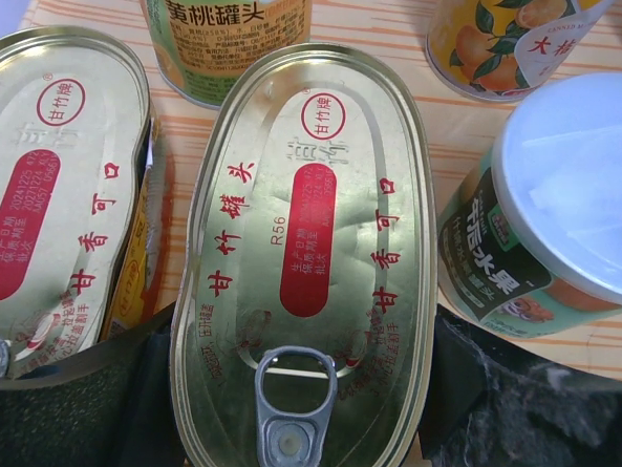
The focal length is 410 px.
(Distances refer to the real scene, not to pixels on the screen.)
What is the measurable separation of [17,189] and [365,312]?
0.112 m

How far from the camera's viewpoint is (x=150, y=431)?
0.088 m

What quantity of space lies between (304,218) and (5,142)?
0.103 metres

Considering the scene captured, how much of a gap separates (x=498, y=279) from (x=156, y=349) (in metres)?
0.099

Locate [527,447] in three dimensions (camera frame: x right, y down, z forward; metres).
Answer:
(0.033, 0.033, 0.062)

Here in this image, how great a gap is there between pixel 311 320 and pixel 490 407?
42mm

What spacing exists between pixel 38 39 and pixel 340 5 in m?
0.143

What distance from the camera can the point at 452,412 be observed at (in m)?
0.093

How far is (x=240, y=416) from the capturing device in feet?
0.303

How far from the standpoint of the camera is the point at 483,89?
0.196m

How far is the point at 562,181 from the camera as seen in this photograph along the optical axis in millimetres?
105

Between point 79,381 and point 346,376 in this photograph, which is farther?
point 346,376

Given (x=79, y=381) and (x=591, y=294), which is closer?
(x=79, y=381)

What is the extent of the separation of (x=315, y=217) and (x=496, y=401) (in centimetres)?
5.8

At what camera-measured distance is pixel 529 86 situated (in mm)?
192

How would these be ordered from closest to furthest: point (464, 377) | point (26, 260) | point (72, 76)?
1. point (464, 377)
2. point (26, 260)
3. point (72, 76)

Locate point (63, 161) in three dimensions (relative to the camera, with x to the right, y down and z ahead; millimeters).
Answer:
(-79, -23, 130)

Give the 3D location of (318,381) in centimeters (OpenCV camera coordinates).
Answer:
(0.2, 3.4, 9.4)

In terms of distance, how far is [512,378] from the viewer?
0.224 ft

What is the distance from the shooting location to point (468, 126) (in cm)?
19.5

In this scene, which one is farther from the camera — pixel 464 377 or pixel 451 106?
pixel 451 106

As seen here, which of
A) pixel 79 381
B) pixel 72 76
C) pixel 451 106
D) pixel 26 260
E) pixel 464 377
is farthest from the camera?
pixel 451 106

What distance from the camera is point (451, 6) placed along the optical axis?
0.579 feet
